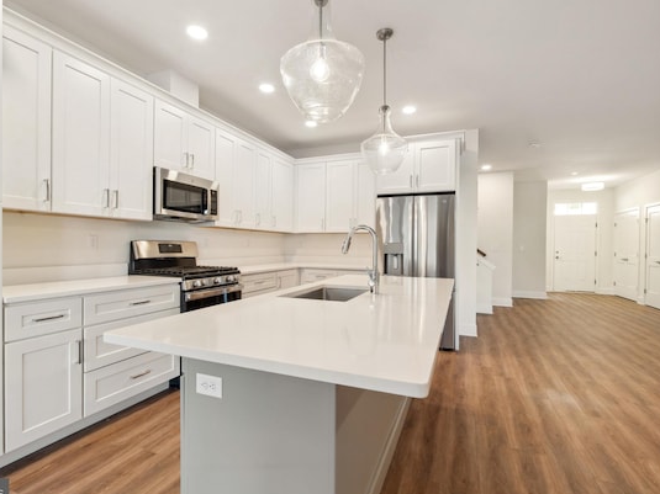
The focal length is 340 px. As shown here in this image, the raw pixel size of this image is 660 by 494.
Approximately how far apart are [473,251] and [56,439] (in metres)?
4.53

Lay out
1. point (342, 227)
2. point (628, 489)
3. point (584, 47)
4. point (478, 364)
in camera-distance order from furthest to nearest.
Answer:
1. point (342, 227)
2. point (478, 364)
3. point (584, 47)
4. point (628, 489)

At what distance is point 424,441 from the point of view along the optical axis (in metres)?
2.13

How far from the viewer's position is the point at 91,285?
215 centimetres

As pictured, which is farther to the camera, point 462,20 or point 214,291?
point 214,291

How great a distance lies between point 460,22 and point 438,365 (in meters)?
3.00

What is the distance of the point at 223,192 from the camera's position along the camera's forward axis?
3653 mm

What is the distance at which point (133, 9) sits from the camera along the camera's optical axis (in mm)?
2152

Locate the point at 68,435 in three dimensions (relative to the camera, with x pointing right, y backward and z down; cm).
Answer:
(-158, -201, 114)

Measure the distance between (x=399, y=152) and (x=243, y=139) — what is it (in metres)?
2.04

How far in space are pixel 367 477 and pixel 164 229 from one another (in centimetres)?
276

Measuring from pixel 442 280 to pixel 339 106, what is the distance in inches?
71.1

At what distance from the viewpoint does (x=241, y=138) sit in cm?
389

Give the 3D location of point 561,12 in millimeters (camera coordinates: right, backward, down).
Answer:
(1497, -2242, -1520)

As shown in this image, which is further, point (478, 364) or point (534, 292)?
point (534, 292)

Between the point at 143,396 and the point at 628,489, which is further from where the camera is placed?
the point at 143,396

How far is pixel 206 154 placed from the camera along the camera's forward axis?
3.36 meters

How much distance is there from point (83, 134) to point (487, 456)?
3.26 metres

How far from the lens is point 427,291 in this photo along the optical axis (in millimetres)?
2229

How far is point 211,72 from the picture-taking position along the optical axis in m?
3.00

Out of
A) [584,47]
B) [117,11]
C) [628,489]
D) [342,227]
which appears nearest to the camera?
[628,489]

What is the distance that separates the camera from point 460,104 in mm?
3690

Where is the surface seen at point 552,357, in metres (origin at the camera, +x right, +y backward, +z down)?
(2.39, -3.77, 1.19)
